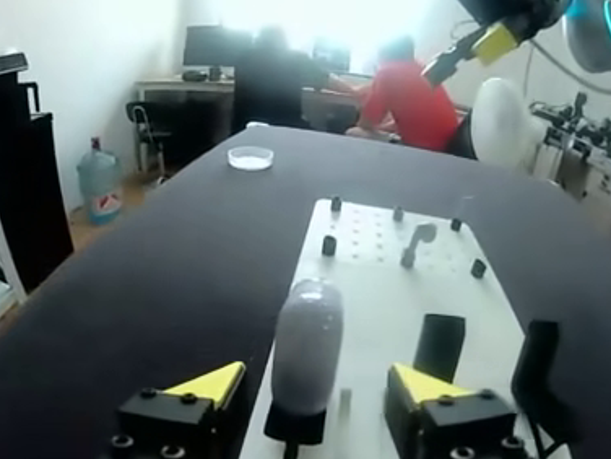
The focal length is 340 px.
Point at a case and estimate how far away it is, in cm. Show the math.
Location: (304, 347)
Opposite edges: (272, 365), (335, 376)
Size in the image = sqrt((335 - 272)**2 + (376 - 365)**2) = 64 px
True size ~ 2.2 cm
Depth = focal length * true size / size in the image = 340 * 2.2 / 64 = 11.7 cm
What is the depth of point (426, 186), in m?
0.45
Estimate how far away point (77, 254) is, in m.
0.22
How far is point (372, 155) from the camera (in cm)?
55.6
